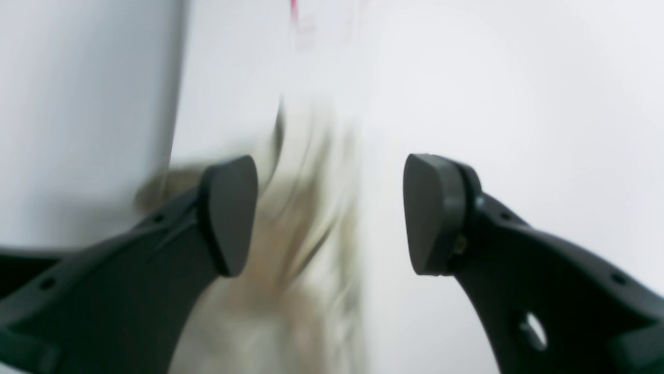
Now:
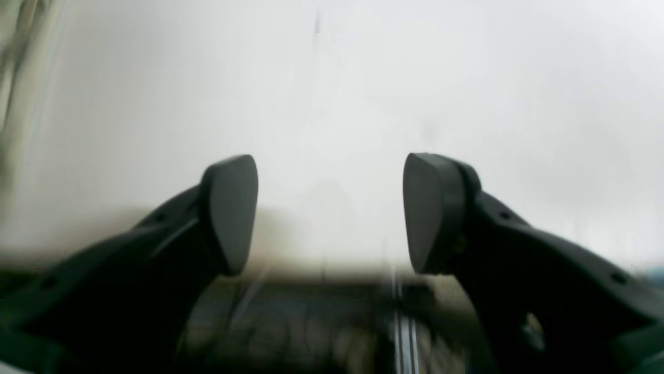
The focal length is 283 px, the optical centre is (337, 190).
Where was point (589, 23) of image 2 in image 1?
out of view
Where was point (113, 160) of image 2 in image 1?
out of view
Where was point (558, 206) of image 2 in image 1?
out of view
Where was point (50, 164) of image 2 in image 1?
out of view
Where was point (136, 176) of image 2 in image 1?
out of view
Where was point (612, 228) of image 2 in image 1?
out of view
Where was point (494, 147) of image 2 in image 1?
out of view
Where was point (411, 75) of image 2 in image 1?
out of view
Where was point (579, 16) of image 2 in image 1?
out of view
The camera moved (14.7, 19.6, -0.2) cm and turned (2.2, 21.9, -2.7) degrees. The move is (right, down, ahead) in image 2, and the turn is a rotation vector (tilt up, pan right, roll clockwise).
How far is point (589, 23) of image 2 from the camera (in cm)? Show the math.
In image 1: out of view, so can't triangulate
Depth by eye ≈ 22.6 cm
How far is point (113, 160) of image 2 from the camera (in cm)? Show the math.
In image 1: out of view, so can't triangulate
Depth by eye ≈ 18.8 cm
